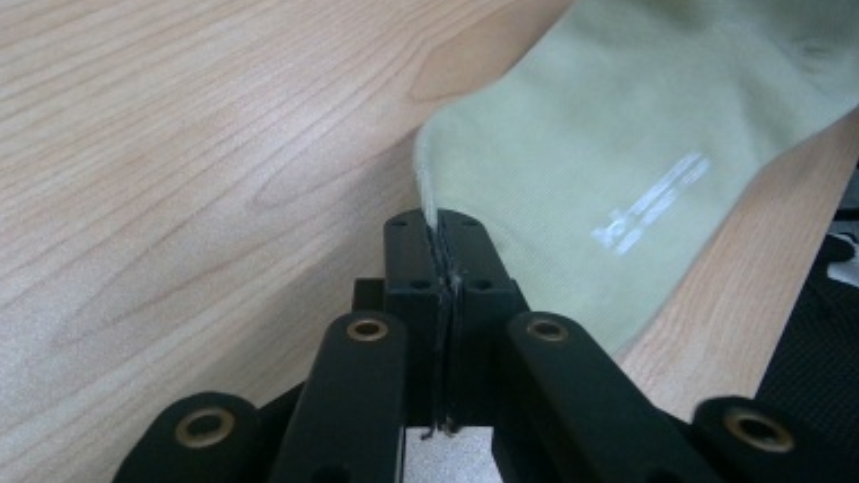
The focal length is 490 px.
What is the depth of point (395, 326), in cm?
7.3
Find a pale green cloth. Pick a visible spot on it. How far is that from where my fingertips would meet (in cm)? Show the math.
Where the fingertips would meet: at (425, 269), depth ≈ 11.4 cm
Pale green cloth: at (693, 68), depth ≈ 16.9 cm
Ahead = object depth - fingertip depth = 16.9 - 11.4 = 5.5 cm
Right of the fingertips ≈ 9.8 cm
Down from the fingertips ≈ -6.6 cm
Total distance = sqrt(ahead^2 + right^2 + down^2) = sqrt(5.5^2 + 9.8^2 + (-6.6)^2) = 13.0 cm
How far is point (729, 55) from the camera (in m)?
0.17
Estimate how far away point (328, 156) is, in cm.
13.2
